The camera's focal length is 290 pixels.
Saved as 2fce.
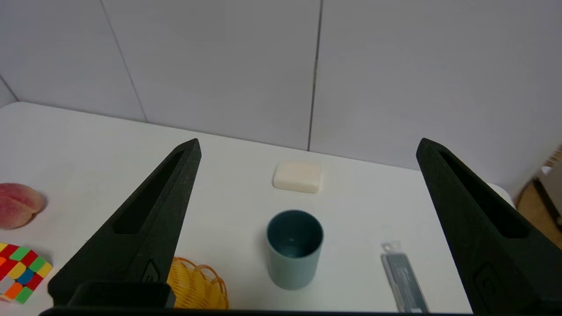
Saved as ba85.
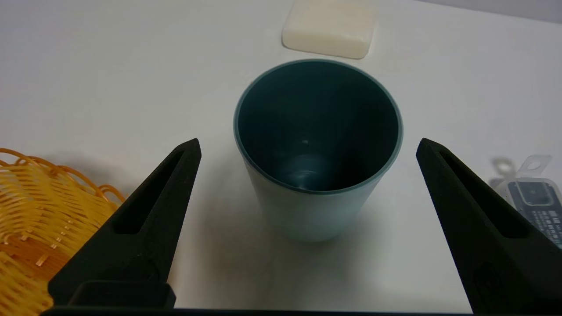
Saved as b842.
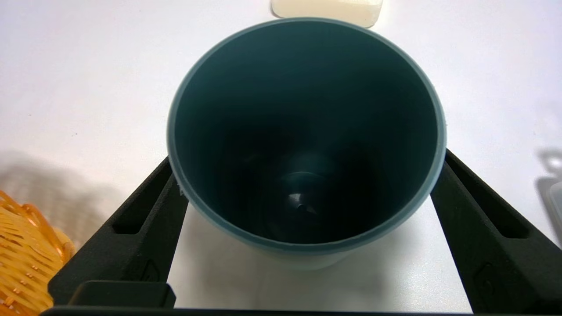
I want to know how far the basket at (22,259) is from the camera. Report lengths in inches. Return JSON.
{"result_in": 6.1}

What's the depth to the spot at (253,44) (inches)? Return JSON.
{"result_in": 3.6}

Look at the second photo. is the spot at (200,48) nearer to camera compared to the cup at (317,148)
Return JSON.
{"result": false}

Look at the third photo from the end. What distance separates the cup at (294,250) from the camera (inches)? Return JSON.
{"result_in": 16.8}

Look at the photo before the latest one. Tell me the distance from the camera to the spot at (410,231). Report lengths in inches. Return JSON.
{"result_in": 8.2}

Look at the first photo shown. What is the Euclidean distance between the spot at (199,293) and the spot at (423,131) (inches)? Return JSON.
{"result_in": 17.9}

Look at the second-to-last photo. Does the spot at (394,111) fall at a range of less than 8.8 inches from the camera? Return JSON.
{"result": true}

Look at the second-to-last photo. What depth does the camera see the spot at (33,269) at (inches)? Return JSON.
{"result_in": 7.4}

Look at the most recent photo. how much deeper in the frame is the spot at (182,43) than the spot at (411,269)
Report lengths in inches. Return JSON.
{"result_in": 3.5}

